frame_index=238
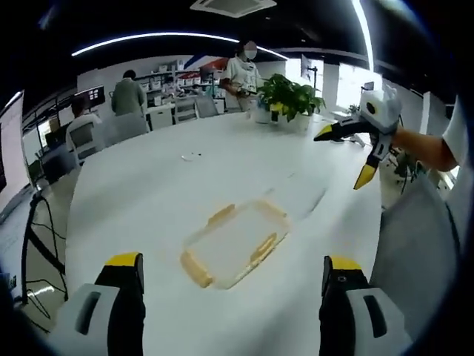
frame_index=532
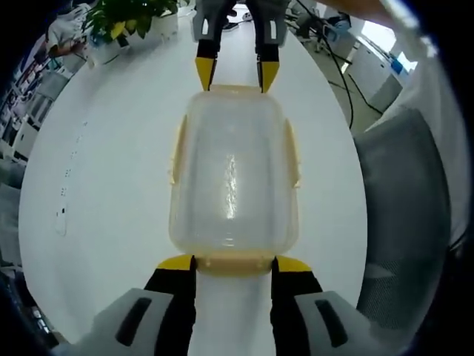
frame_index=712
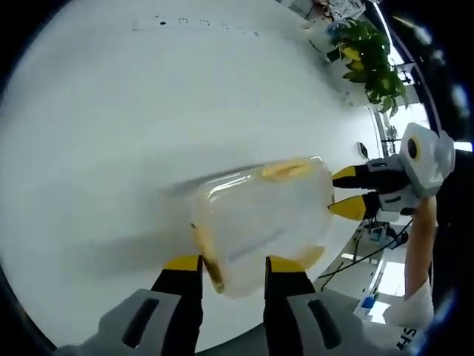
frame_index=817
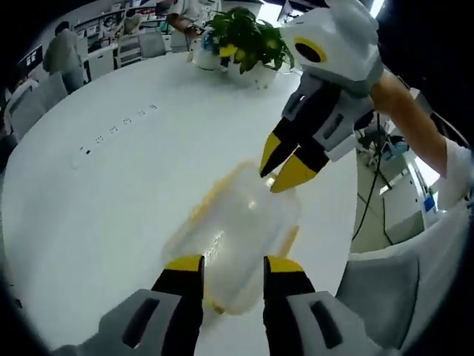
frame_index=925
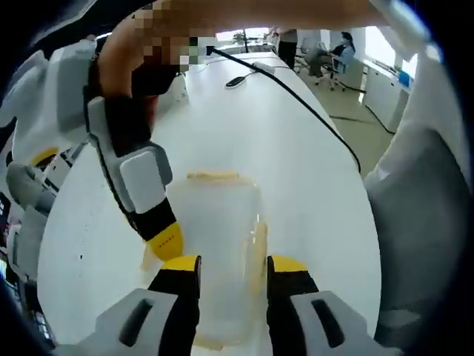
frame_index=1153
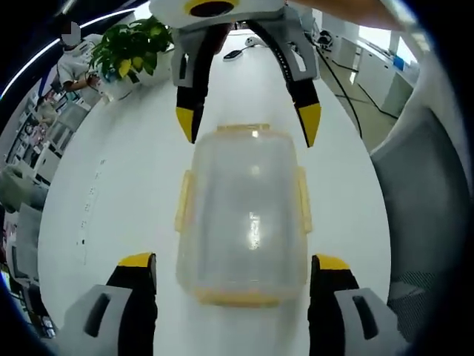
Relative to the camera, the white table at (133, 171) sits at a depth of 10.5 in.
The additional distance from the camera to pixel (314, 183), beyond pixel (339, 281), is 5.7 in.
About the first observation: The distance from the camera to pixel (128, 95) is 62.8 in.
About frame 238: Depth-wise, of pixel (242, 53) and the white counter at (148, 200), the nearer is the white counter at (148, 200).
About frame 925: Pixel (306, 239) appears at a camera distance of 7.2 in.
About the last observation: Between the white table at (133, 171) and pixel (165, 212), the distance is 5.1 in.
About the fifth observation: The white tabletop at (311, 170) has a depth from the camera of 9.7 in.
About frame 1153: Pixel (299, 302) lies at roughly 5.4 in from the camera.
